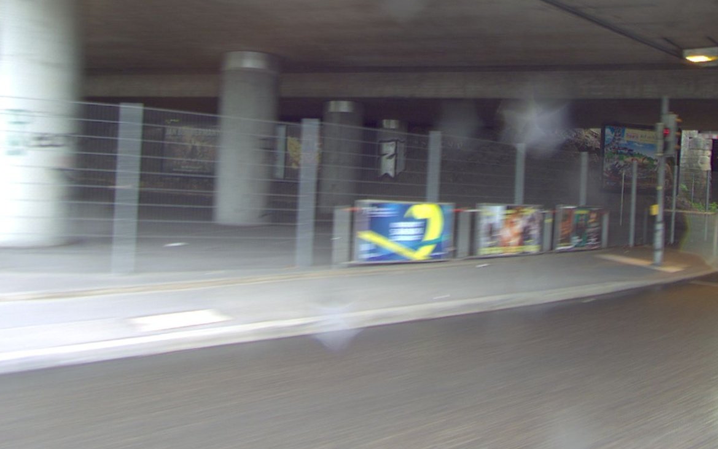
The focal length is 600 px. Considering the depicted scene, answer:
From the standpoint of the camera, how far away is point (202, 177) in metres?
32.2

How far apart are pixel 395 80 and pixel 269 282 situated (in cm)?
1490

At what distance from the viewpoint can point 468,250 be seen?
10715mm

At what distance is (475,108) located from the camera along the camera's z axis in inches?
1007

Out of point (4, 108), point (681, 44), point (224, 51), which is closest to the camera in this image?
point (4, 108)

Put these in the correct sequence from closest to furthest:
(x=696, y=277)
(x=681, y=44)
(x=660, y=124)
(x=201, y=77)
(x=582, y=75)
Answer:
1. (x=696, y=277)
2. (x=660, y=124)
3. (x=681, y=44)
4. (x=582, y=75)
5. (x=201, y=77)

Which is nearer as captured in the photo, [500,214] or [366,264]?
[366,264]

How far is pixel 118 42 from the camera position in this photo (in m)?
16.1

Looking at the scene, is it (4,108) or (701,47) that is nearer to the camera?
(4,108)

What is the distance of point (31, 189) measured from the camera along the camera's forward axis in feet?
29.6

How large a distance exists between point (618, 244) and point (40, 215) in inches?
481

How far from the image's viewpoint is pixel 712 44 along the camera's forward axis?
12700mm

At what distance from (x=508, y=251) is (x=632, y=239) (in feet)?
20.5

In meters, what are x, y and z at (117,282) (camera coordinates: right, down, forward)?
(-2.85, 0.65, 7.11)

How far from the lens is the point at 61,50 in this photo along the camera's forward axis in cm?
914

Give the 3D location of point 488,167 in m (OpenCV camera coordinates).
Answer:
(6.38, -2.74, 29.92)

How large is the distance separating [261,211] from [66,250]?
26.2ft

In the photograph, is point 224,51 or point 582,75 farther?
point 582,75

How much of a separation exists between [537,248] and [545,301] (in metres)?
3.95

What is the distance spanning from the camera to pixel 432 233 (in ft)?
33.2

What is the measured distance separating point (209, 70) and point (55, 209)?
15.3 m

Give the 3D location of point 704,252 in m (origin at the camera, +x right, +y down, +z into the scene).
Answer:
(8.01, 0.62, 14.33)

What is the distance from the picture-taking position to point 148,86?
2451 cm
